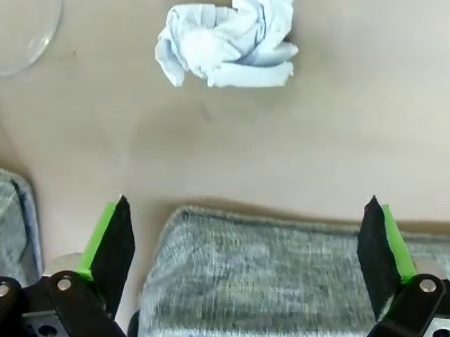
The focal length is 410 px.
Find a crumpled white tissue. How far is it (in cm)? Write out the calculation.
Location: (230, 37)
Edge pixels: (168, 13), (292, 13)
Span in pixels = 292 - 168 = 124 px
True span ≈ 6.0 cm
Distance = focal length · true span / span in pixels = 410 · 6.0 / 124 = 19.8 cm
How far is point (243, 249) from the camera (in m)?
0.228
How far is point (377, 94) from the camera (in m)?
0.222
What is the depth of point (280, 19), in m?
0.192
